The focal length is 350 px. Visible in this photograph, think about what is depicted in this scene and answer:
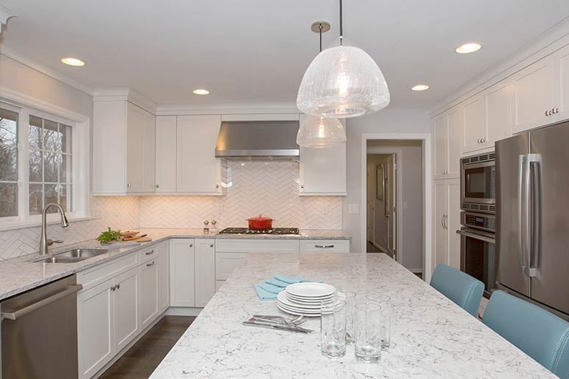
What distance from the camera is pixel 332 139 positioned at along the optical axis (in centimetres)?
234

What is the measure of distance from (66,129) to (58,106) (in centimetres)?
35

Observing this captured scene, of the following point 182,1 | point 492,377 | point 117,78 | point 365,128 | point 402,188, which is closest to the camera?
point 492,377

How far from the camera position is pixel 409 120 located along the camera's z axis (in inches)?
172

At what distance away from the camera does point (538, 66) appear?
2.42 meters

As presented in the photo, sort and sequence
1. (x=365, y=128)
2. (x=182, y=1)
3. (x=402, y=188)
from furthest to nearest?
(x=402, y=188)
(x=365, y=128)
(x=182, y=1)

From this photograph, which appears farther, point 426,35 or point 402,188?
point 402,188

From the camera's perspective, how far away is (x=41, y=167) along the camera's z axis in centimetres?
281

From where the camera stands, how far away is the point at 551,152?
2075 millimetres

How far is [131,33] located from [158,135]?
197 cm

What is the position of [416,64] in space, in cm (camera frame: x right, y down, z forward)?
(105, -99, 282)

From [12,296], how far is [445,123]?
13.3ft

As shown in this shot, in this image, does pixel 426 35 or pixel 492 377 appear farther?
pixel 426 35

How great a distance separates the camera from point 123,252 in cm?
278

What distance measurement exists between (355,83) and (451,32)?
1471 millimetres

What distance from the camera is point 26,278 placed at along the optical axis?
1837 millimetres

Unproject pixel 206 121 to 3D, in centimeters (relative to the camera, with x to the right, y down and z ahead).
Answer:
(-92, -79, 408)

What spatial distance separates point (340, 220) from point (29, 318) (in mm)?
3287

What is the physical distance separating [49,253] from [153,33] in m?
1.79

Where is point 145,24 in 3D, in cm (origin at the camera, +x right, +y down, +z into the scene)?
(-84, -100, 212)

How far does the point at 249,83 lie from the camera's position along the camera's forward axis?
3.24 meters

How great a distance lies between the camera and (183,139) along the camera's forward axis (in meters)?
4.08

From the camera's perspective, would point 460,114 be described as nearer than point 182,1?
No
